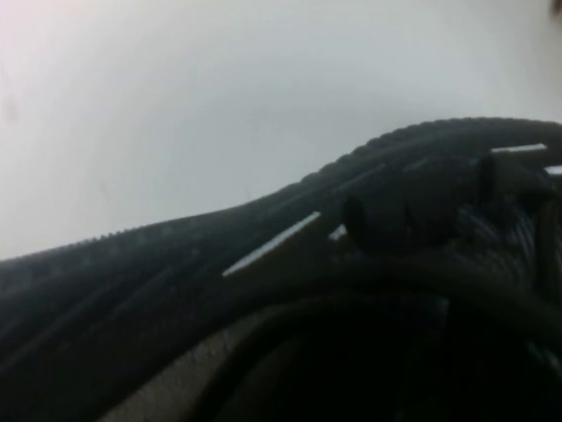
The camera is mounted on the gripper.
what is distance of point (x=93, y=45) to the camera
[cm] 37.8 cm or so.
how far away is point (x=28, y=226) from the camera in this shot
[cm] About 37.3 cm.
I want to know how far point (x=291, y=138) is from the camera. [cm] Roughly 33.5 cm from the viewpoint.
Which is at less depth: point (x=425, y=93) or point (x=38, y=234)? Point (x=425, y=93) is nearer.
